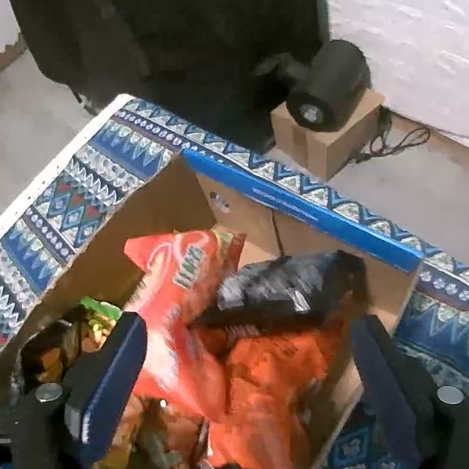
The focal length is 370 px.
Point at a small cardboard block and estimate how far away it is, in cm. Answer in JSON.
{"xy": [336, 147], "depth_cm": 79.0}
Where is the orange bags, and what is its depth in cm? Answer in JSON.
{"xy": [264, 379], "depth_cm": 20.9}
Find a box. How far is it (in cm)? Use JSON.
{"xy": [168, 212], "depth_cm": 34.1}
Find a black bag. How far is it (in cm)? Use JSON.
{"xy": [287, 290], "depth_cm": 20.8}
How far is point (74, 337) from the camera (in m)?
0.257
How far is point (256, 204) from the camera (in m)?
0.311
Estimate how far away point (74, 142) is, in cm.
51.8
